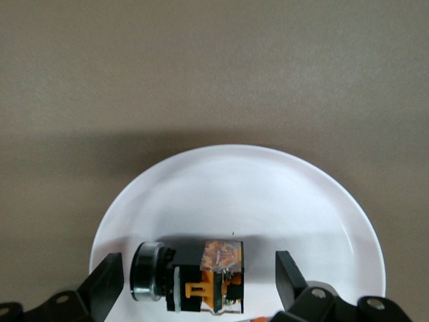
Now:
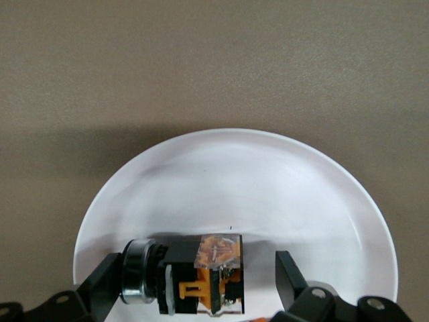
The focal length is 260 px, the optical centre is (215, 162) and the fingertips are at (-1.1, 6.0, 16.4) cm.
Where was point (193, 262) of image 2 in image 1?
[199, 265]
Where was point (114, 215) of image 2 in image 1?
[128, 219]
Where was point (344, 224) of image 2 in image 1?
[336, 230]
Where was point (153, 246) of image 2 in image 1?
[162, 249]
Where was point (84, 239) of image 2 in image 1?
[101, 241]
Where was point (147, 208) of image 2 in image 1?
[158, 214]
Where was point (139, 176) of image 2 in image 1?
[150, 186]
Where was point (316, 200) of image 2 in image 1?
[310, 207]
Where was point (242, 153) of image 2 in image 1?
[243, 166]
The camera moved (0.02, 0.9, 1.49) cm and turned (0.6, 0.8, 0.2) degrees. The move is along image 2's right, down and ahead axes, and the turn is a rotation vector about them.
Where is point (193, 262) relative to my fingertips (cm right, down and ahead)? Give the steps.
In image 1: (199, 265)
Lens distortion: small
Corrected for the turn = (199, 265) rotated by (-0.6, -0.8, -0.2) degrees = (196, 268)
Parallax in y = 268 - 262 = 6 px, too small to triangulate
Depth ≈ 13.0 cm
Right of the camera = (x - centre x) · depth / focal length = (193 - 215) · 13.0 / 260 = -1.1 cm
Down from the camera = (y - centre y) · depth / focal length = (262 - 162) · 13.0 / 260 = 5.0 cm
Offset = (right, down, depth) - fingertips = (-1.1, 5.0, 13.0) - (-1.1, 6.0, 16.4) = (0.0, -1.0, -3.4) cm
Would closing now pinch that exact spot? maybe
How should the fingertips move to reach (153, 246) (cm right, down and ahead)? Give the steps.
In image 1: (162, 249)
Lens distortion: small
Corrected for the turn = (162, 249) rotated by (-0.6, -0.8, -0.2) degrees = (158, 252)
Parallax in y = 252 - 246 = 6 px, too small to triangulate
Depth ≈ 14.5 cm
Right of the camera = (x - centre x) · depth / focal length = (153 - 215) · 14.5 / 260 = -3.5 cm
Down from the camera = (y - centre y) · depth / focal length = (246 - 162) · 14.5 / 260 = 4.7 cm
Offset = (right, down, depth) - fingertips = (-3.5, 4.7, 14.5) - (-1.1, 6.0, 16.4) = (-2.4, -1.3, -1.9) cm
Would closing now pinch that exact spot? maybe
